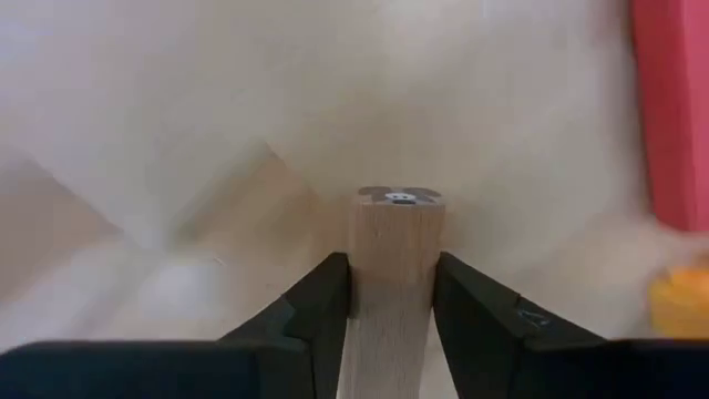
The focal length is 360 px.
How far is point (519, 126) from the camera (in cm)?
10.6
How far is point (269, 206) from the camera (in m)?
0.106
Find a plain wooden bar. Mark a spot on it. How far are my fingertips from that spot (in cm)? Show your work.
Where the fingertips would meet: pixel (391, 265), depth ≈ 11.0 cm
Plain wooden bar: pixel (394, 226), depth ≈ 9.1 cm
Forward = object depth - fingertip depth = 9.1 - 11.0 = -1.9 cm
Right of the fingertips ≈ -0.1 cm
Down from the fingertips ≈ -1.3 cm
Distance = √(forward² + right² + down²) = √((-1.9)² + (-0.1)² + (-1.3)²) = 2.3 cm
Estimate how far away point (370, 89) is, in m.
0.099
